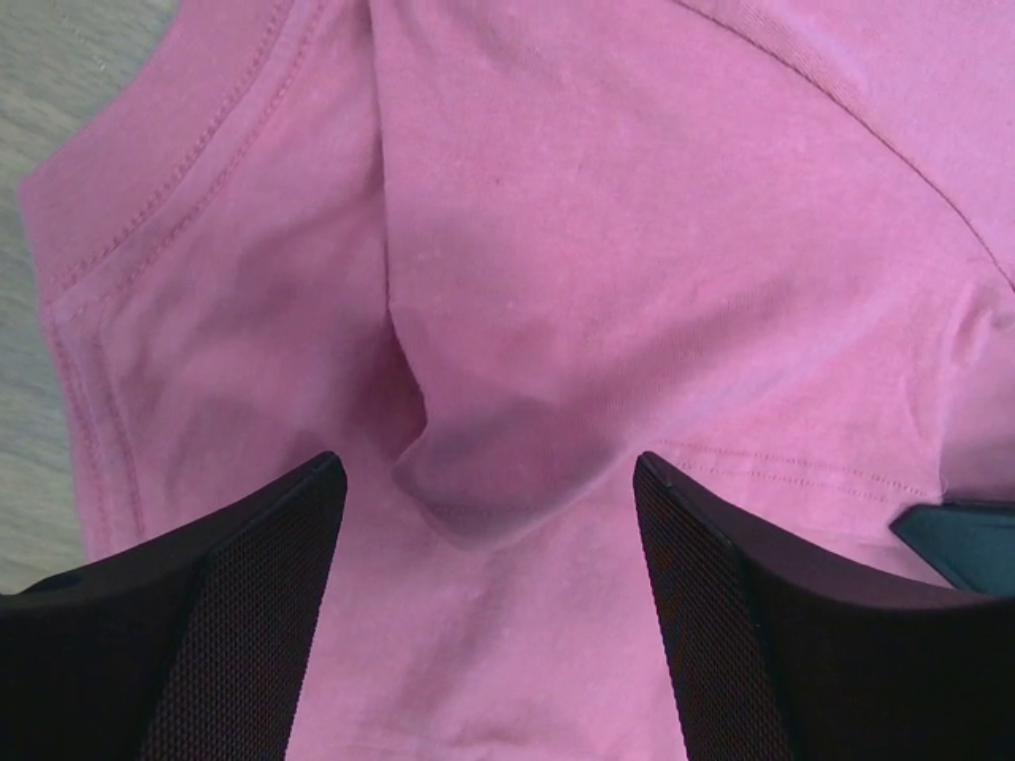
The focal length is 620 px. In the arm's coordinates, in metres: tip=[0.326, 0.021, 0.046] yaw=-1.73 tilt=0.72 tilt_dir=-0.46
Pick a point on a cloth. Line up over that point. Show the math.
Cloth: pixel (487, 252)
Going straight down, the gripper lands at: (470, 444)
Gap right in the picture ≈ 0.007 m
Gap up in the picture ≈ 0.051 m
Picture right, in the arm's axes = (cos(yaw), sin(yaw)) = (cos(-1.73), sin(-1.73)) = (-0.159, -0.987)
Picture up, in the arm's axes = (-sin(yaw), cos(yaw)) = (0.987, -0.159)
Move = gap right × picture right + gap up × picture up = 0.007 × (-0.159, -0.987) + 0.051 × (0.987, -0.159) = (0.049, -0.015) m
Goal = tip + move = (0.326, 0.021) + (0.049, -0.015) = (0.375, 0.006) m
Length of the move = √(0.049² + (-0.015)²) = 0.051 m
Lined up before moving (within 0.02 m)? 0.051 ≥ 0.02, so no
